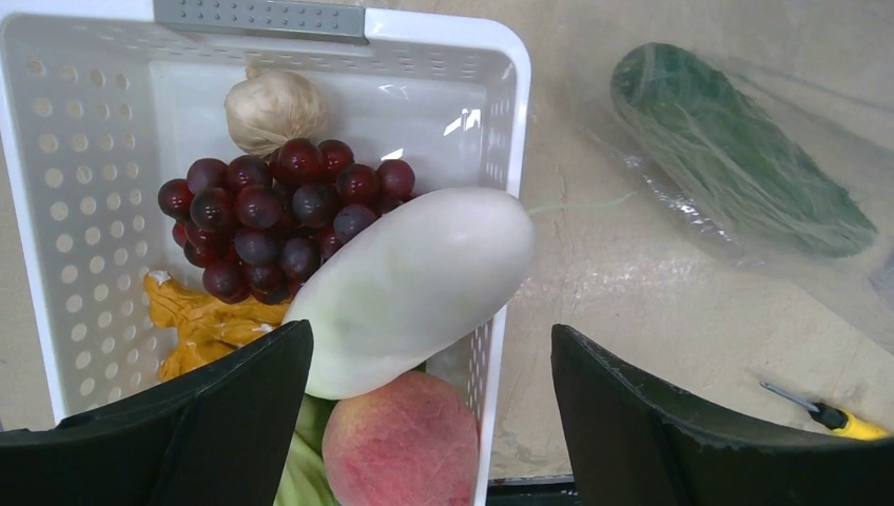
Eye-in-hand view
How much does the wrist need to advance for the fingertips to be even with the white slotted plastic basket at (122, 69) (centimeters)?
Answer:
14.5 cm
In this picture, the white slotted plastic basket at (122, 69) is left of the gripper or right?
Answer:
Left
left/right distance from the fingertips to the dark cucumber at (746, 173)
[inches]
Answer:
Right by 7.1 in
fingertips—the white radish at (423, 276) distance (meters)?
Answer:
0.020 m
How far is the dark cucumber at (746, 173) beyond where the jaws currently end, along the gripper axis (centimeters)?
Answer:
13.3 cm
